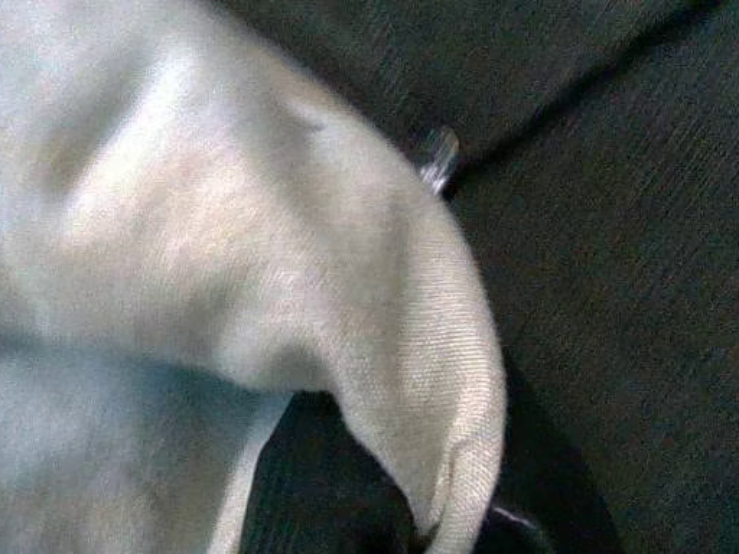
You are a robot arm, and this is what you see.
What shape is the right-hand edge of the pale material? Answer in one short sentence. It is a smooth curve that bends round and down toward the bottom of the photo.
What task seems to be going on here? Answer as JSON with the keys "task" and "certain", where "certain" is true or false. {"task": "handling or folding a piece of cloth", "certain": false}
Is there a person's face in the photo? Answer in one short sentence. No, there is no face in the photo.
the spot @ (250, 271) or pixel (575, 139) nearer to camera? The spot @ (250, 271).
